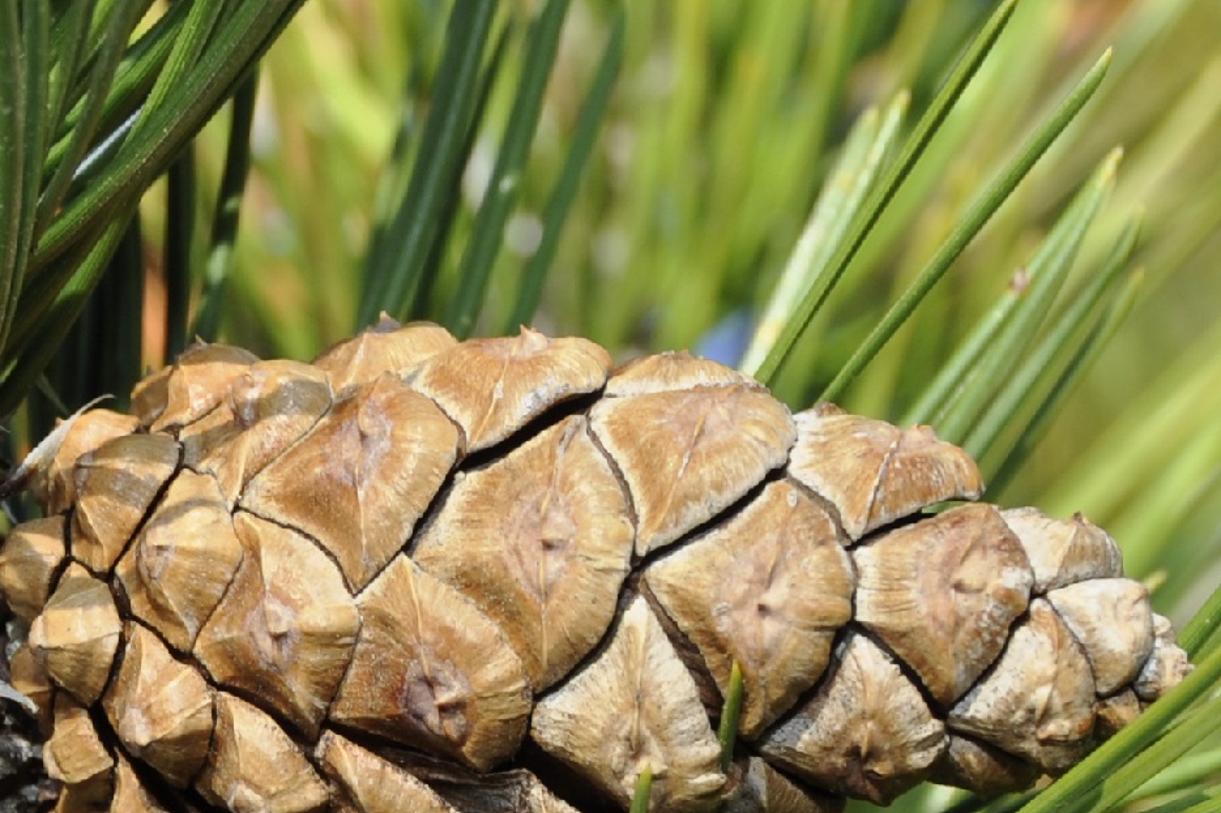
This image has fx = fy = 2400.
> Quick one: depth of the pale tan scale at 536,546? A rough figure will do.
About 6in
> How much distance separates the camera from the pine cone at 525,619? A rough figure will do.
About 6in
> At what distance from the camera does the surface at 473,564 appear? A rough figure will do.
About 6in
> What is the direct line distance between the surface at 348,431 and the surface at 1088,616? A rough figure will do.
About 2in
